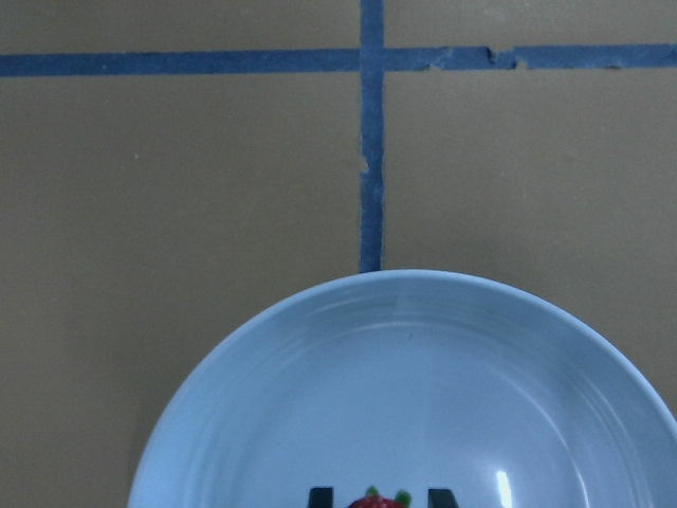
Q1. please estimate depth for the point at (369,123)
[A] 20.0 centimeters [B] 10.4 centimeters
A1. [A]

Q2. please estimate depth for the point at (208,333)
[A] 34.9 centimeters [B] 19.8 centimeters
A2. [B]

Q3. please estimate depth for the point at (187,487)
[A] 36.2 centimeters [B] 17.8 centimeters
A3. [B]

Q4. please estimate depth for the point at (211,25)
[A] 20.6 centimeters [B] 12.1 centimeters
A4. [A]

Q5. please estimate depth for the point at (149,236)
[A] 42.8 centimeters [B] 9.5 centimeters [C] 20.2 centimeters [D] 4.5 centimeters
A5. [C]

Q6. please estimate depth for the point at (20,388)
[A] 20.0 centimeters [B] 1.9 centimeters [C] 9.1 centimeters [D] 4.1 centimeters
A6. [A]

